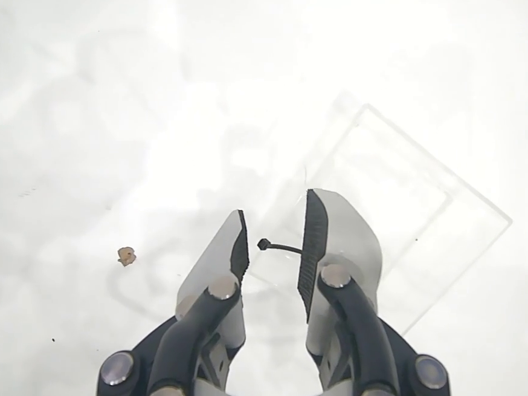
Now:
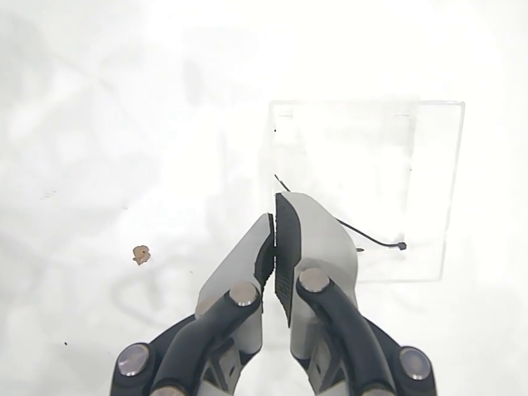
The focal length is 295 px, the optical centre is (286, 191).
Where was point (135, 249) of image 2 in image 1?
[120, 251]
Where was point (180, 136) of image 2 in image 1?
[167, 134]
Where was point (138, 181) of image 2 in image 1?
[122, 180]
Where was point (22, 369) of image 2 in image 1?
[12, 362]
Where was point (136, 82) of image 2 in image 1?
[117, 73]
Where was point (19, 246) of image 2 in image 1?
[2, 243]
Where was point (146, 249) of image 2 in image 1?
[131, 251]
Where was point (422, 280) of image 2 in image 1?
[419, 289]
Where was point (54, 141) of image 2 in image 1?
[33, 136]
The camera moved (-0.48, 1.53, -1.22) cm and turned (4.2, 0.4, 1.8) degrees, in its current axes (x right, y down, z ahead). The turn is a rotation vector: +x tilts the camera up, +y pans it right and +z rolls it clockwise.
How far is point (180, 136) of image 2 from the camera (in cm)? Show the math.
Same point in image 1: (167, 134)
Lens distortion: small
Without the rotation = (167, 134) rotated by (-4.2, -0.4, -1.8) degrees = (165, 160)
Shift in y = 160 - 136 = 24 px
Pixels from centre = 160 - 191 = -31 px
Depth = (focal length * move down - pixels from centre * move ahead) / shift = (295 * 1.53 - (-31) * (-1.22)) / 24 = (451.35 - 37.82) / 24 = 413.53 / 24 = 17.2 cm
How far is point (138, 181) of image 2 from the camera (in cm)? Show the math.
Same point in image 1: (122, 180)
Lens distortion: small
Without the rotation = (122, 180) rotated by (-4.2, -0.4, -1.8) degrees = (119, 207)
Shift in y = 207 - 181 = 26 px
Pixels from centre = 207 - 191 = 16 px
Depth = (focal length * move down - pixels from centre * move ahead) / shift = (295 * 1.53 - 16 * (-1.22)) / 26 = (451.35 - (-19.52)) / 26 = 470.87 / 26 = 18.1 cm
